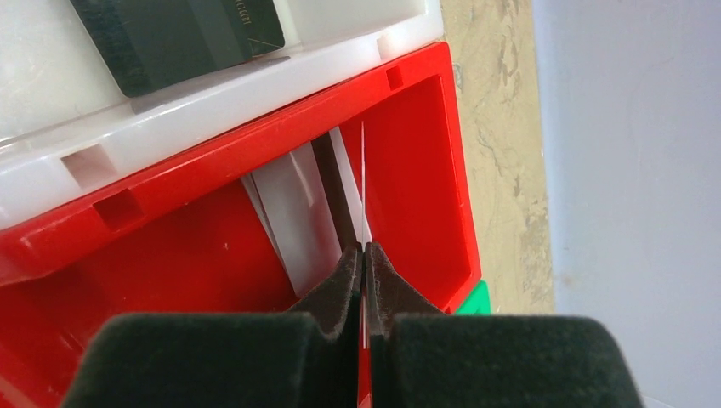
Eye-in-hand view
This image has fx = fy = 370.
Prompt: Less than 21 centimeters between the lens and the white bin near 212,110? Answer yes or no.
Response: yes

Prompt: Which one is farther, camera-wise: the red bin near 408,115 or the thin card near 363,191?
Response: the thin card

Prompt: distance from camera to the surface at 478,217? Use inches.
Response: approx. 13.5 inches

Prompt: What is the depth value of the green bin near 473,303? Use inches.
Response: approx. 7.5 inches

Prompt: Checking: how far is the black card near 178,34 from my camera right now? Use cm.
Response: approx. 13.5 centimeters

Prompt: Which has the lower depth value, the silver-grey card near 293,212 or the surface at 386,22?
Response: the surface at 386,22

